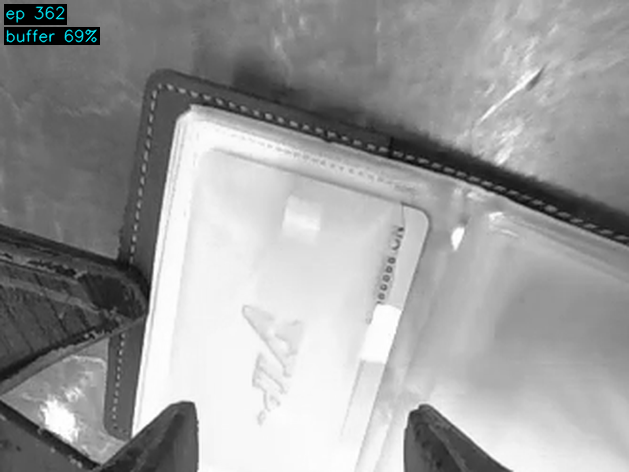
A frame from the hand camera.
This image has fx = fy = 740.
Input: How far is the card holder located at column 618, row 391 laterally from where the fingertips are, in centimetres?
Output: Right by 6.9 centimetres.
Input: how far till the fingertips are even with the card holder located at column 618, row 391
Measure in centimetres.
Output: 1.0 centimetres.
